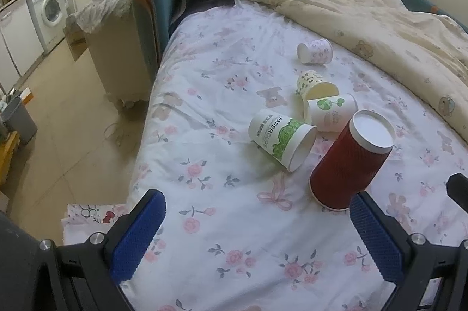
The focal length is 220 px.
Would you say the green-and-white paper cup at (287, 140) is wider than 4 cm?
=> yes
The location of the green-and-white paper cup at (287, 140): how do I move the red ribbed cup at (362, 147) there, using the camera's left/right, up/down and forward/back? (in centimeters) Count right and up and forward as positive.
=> [-7.0, 0.6, 6.6]
